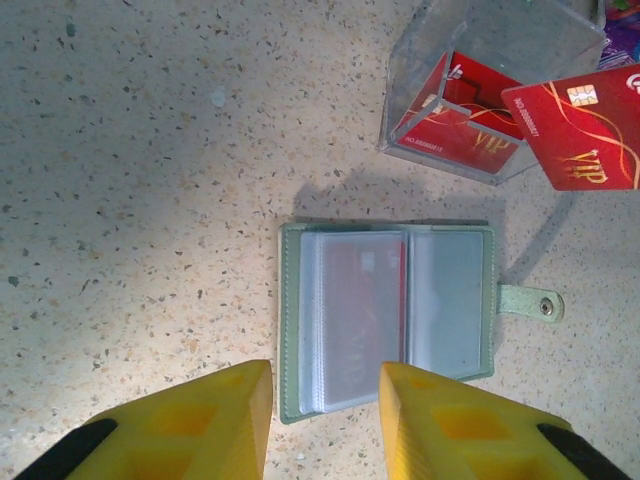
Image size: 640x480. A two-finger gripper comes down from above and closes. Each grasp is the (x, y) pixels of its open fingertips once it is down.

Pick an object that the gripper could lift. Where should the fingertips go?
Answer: [[504, 325], [531, 278]]

